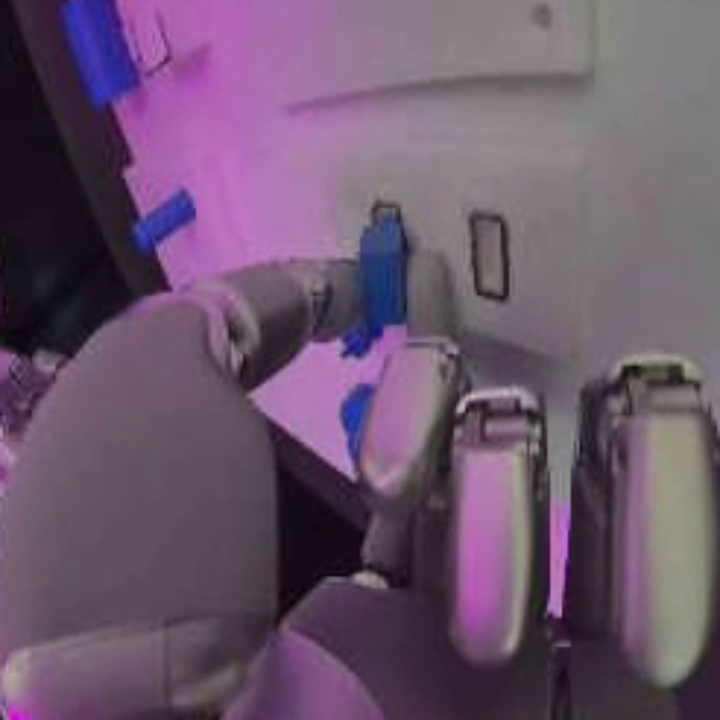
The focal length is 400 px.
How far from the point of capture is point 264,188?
17.7cm

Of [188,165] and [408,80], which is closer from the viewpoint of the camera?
[408,80]

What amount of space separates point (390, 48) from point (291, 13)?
4.0 cm

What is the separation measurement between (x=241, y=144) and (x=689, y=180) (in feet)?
0.571

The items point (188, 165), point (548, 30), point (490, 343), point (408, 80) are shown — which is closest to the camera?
point (548, 30)

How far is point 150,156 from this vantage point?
0.242 m

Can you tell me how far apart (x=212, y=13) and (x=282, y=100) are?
5.2 centimetres

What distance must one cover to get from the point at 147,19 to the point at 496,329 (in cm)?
18.5

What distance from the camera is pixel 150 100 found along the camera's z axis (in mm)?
209

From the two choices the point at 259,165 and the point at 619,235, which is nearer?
the point at 619,235

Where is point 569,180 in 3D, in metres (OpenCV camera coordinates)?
(0.054, -0.037, 0.090)

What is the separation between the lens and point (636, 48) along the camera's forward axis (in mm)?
65

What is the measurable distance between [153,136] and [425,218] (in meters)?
0.208

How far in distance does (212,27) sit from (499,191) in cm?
13.4

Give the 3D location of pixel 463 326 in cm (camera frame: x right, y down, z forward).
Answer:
(3.7, -1.0, 13.7)

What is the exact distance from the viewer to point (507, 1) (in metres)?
0.073

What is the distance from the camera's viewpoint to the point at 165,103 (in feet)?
0.653

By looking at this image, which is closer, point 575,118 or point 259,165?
point 575,118

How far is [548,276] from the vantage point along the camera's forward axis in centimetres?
10.6

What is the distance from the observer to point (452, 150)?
106 mm

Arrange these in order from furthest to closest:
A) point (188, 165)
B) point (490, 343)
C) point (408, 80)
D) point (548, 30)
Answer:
point (188, 165)
point (490, 343)
point (408, 80)
point (548, 30)

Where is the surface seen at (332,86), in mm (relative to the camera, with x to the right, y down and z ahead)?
(-9, -71, 117)

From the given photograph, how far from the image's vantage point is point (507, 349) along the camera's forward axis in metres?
0.136
